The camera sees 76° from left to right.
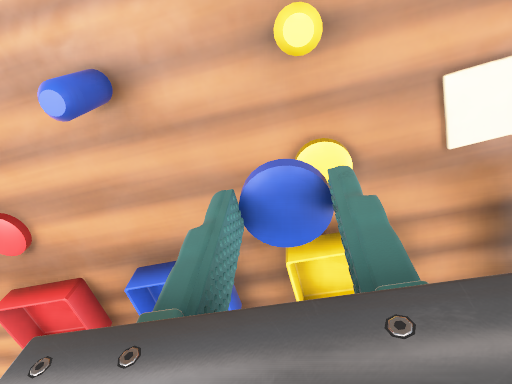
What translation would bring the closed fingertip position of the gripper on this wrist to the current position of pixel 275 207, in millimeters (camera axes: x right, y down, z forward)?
(-4, 5, -3)

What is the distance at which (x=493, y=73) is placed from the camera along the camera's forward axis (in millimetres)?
214

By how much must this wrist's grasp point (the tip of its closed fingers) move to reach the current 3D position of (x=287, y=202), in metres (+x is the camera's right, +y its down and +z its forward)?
(0.001, 0.002, -0.004)

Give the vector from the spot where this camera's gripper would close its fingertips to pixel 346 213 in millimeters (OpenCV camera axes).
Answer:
(17, 5, -42)

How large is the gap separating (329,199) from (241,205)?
40mm

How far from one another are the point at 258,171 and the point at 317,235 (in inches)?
1.68

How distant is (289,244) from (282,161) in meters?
0.042

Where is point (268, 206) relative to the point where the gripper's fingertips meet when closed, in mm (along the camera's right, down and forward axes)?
(-7, 4, -3)

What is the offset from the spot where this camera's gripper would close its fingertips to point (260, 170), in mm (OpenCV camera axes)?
(-11, -12, -6)

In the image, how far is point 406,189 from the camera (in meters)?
0.262

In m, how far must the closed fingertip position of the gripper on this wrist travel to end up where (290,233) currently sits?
0.018

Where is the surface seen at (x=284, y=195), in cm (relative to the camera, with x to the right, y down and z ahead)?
(1.3, 0.2, 14.6)

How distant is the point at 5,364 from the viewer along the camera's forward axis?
16.39 inches

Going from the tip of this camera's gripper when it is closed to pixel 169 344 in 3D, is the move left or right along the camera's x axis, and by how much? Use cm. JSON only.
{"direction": "left", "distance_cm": 3.0}

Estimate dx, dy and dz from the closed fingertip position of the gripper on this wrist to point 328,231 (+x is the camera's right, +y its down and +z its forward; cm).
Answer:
(5.0, 3.2, 13.4)

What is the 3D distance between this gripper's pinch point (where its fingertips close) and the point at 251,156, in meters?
0.112

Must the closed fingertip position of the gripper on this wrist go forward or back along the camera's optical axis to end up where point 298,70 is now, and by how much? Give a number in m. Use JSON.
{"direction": "forward", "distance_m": 0.074}

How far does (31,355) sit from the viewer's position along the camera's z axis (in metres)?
0.071

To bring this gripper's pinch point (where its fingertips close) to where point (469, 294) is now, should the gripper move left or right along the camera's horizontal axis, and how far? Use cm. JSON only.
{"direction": "right", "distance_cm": 2.4}

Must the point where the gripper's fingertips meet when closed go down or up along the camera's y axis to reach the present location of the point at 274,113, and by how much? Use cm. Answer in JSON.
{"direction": "up", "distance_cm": 6.0}
